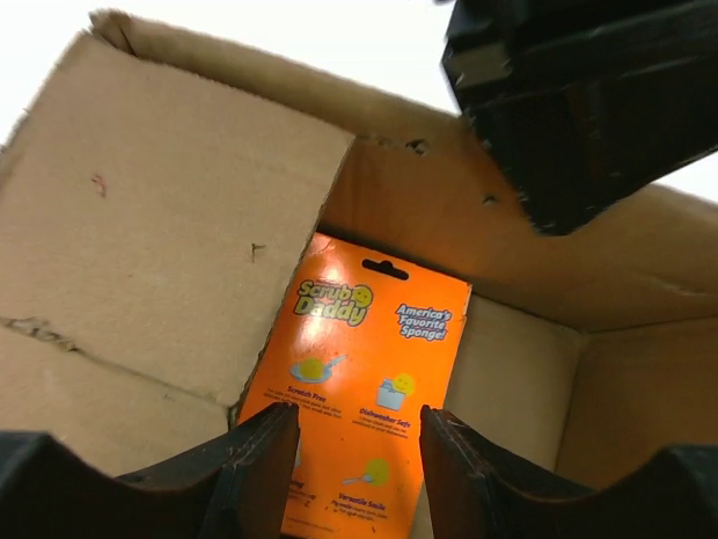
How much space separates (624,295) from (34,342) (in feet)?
0.734

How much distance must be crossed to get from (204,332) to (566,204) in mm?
113

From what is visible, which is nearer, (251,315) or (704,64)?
(704,64)

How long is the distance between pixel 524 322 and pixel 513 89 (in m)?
0.197

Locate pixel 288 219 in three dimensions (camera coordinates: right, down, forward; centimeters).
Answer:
(-2.1, -1.5, 13.5)

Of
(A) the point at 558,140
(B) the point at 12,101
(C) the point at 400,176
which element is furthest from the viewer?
(B) the point at 12,101

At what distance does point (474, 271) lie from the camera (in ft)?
0.761

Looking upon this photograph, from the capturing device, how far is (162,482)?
0.233ft

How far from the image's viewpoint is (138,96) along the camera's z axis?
138 mm

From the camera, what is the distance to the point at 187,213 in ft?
0.433

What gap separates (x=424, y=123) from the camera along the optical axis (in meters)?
0.133

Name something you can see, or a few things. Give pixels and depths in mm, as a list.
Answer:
- orange sponge packet [366, 354]: 230 mm

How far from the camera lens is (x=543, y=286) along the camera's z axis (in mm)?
223

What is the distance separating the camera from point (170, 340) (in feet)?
0.410

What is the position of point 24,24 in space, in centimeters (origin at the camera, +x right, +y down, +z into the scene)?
(-23.0, -16.8, 31.0)

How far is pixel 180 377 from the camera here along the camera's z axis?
124mm

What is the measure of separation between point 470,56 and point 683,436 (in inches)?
7.38

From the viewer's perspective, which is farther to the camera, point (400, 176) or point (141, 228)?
point (400, 176)
